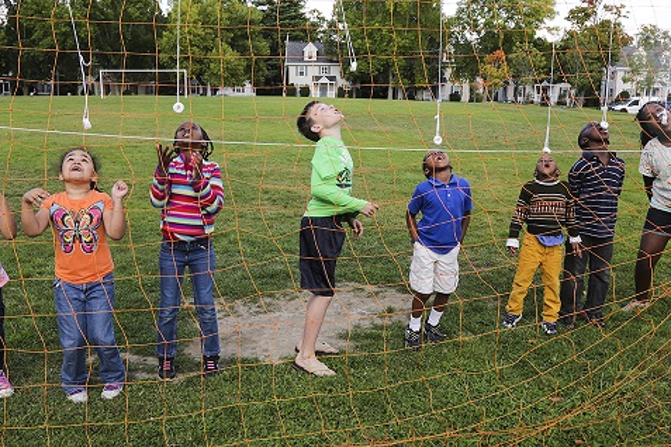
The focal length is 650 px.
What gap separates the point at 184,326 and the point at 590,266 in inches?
119

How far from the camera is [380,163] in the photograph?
12.5m

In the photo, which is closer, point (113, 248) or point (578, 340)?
point (578, 340)

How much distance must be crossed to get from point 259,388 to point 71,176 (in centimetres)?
155

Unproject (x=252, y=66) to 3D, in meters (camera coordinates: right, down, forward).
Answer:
(-0.60, -1.14, 4.73)

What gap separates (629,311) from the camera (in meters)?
5.03

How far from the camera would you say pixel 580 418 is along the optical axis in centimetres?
344

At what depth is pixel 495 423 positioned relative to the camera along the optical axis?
337 cm

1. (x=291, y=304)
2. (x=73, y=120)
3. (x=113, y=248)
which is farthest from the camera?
(x=73, y=120)

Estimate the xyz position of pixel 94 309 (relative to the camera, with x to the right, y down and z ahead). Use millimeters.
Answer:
(-1310, 471, 3533)

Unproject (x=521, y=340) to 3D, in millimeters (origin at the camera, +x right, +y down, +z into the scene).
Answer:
(1259, 797, 4437)

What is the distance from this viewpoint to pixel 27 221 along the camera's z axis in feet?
11.3

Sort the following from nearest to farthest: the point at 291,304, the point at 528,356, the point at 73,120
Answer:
the point at 528,356
the point at 291,304
the point at 73,120

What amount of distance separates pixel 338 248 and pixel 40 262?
3.55 m

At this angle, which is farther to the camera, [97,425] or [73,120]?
[73,120]

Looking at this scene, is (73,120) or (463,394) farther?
(73,120)

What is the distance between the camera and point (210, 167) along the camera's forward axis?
3738 millimetres

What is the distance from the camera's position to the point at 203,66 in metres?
8.03

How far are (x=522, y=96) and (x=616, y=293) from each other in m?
5.71

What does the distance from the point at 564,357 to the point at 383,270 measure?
2147mm

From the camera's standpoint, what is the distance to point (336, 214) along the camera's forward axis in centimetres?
382

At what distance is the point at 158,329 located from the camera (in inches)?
152

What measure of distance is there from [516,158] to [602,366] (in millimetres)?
9229
